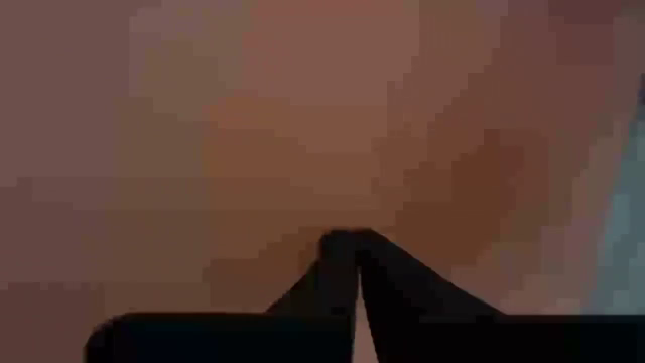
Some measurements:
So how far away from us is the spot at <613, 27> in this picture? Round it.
Close to 0.12 metres.
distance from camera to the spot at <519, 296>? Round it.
About 0.13 metres.
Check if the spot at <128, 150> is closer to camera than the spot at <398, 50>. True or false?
true
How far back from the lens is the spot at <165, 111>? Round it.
Somewhere near 0.08 metres.
